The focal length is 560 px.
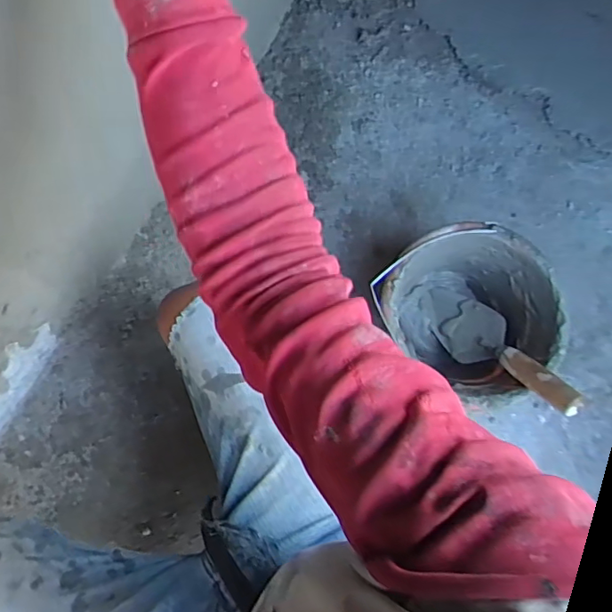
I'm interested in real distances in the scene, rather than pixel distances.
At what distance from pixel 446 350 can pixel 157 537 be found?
51.4 cm

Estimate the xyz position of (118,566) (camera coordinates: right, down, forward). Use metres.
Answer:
(-0.216, 0.300, 0.644)

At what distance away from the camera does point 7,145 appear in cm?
43.3

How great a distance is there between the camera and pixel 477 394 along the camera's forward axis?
2.443 ft

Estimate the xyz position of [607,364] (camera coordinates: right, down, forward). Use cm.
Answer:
(50.6, 9.8, 93.8)

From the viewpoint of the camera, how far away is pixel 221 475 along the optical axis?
64.3 cm

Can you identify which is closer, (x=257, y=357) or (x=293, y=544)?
(x=257, y=357)

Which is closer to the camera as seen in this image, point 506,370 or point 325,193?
point 506,370

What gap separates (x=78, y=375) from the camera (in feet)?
2.728

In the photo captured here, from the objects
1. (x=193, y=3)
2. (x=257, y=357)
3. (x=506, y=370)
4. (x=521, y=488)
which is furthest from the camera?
(x=506, y=370)

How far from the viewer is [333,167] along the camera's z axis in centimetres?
92.1

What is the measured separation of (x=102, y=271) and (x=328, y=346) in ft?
2.091

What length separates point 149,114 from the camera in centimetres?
31.5

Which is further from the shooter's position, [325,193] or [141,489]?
[325,193]

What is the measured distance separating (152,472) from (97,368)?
0.177 metres

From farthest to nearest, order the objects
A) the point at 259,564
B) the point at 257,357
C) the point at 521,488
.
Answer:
the point at 259,564 → the point at 257,357 → the point at 521,488

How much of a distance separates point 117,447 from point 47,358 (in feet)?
0.551

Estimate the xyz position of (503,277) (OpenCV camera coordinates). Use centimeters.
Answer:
(29.5, -4.3, 83.5)

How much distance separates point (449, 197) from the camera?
0.949 metres

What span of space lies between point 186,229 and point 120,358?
568mm

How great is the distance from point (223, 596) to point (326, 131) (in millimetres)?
699

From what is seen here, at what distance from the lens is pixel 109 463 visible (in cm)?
82.9

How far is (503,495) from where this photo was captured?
0.771 ft
